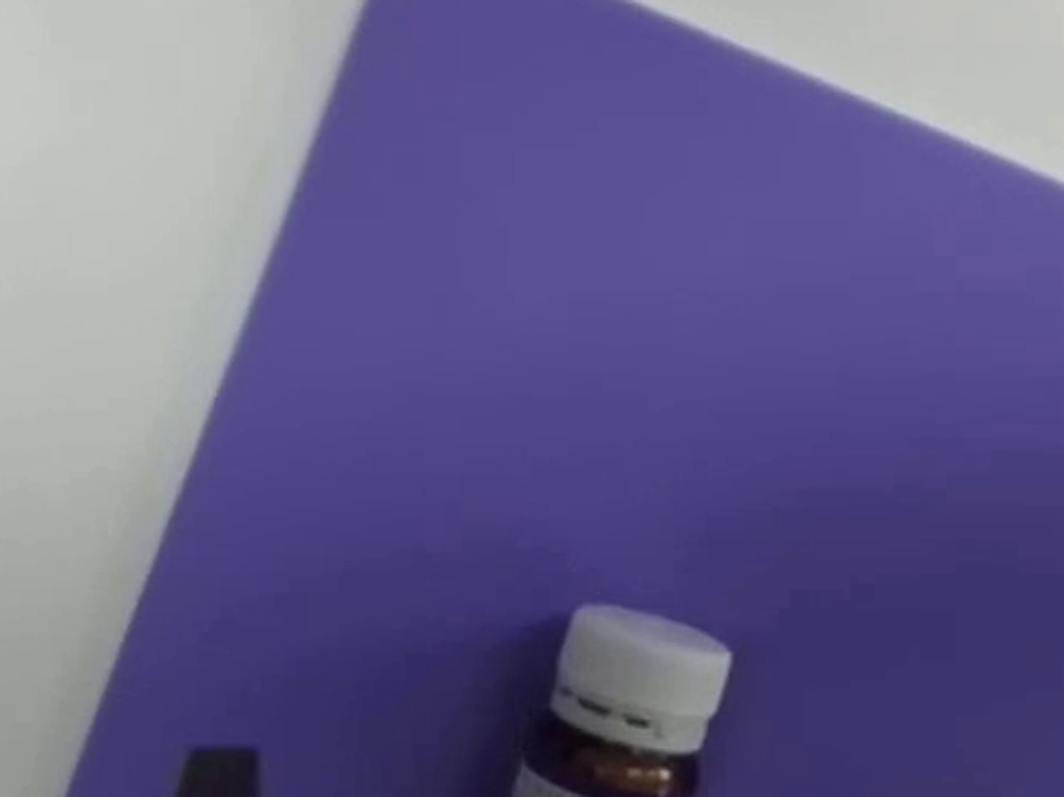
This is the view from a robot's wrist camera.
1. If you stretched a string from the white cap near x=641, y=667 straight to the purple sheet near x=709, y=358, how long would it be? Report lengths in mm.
44 mm
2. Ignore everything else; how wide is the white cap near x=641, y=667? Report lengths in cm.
2.1 cm
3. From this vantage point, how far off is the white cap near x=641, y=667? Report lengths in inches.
8.3 in
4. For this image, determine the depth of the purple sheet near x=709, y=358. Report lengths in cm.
22.0 cm
